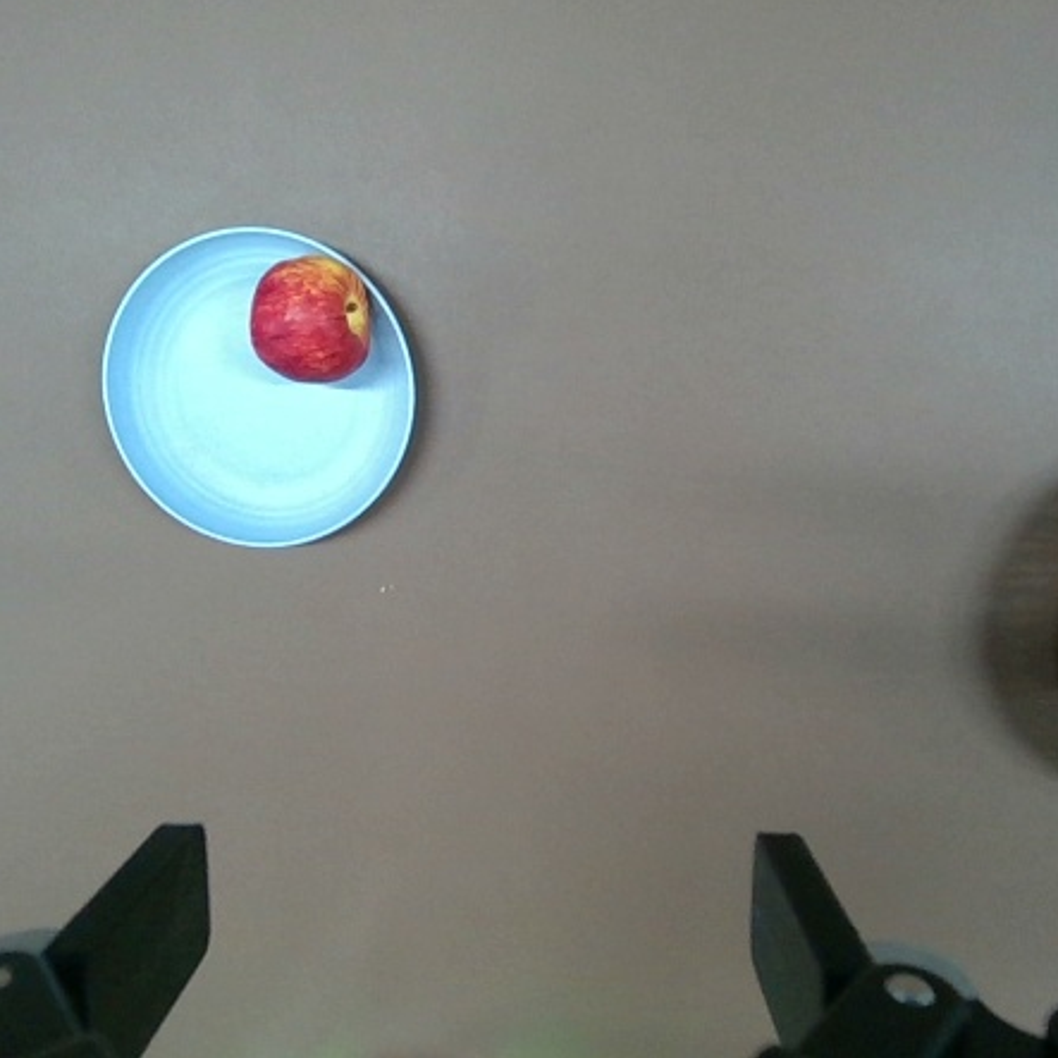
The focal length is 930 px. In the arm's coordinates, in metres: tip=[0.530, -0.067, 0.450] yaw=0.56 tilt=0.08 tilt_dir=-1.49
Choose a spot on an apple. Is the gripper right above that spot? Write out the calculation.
Apple: pixel (311, 328)
Going straight down, the gripper lands at: (548, 523)
Gap right in the picture ~ -0.128 m
Gap up in the picture ~ 0.125 m
Picture right, in the arm's axes = (cos(yaw), sin(yaw)) = (cos(0.56), sin(0.56)) = (0.847, 0.531)
Picture up, in the arm's axes = (-sin(yaw), cos(yaw)) = (-0.531, 0.847)
Move = gap right * picture right + gap up * picture up = -0.128 * (0.847, 0.531) + 0.125 * (-0.531, 0.847) = (-0.175, 0.038) m
Target = tip + move = (0.530, -0.067) + (-0.175, 0.038) = (0.355, -0.029) m
Length of the move = sqrt((-0.175)**2 + 0.038**2) = 0.179 m
Lined up (within 0.02 m)? 0.179 >= 0.02, so no
